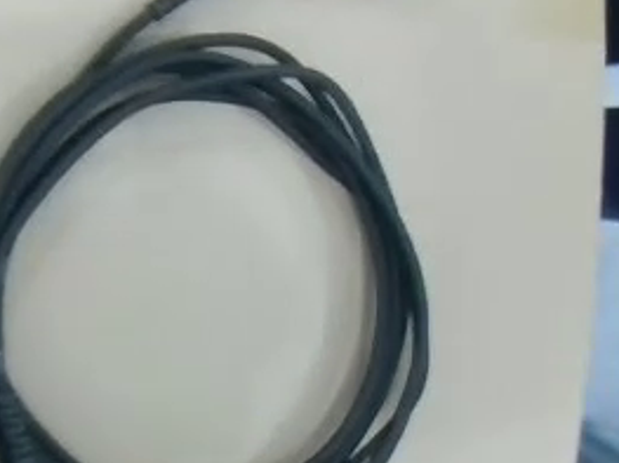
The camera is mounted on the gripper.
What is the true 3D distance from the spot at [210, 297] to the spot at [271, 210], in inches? It's about 1.3 in.
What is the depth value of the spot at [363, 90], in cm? The spot at [363, 90] sits about 28.3 cm away.
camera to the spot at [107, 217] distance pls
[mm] 253 mm.
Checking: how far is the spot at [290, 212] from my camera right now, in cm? Roughly 27.8 cm.
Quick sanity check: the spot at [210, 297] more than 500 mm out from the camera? no
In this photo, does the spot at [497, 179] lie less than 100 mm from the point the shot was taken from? no
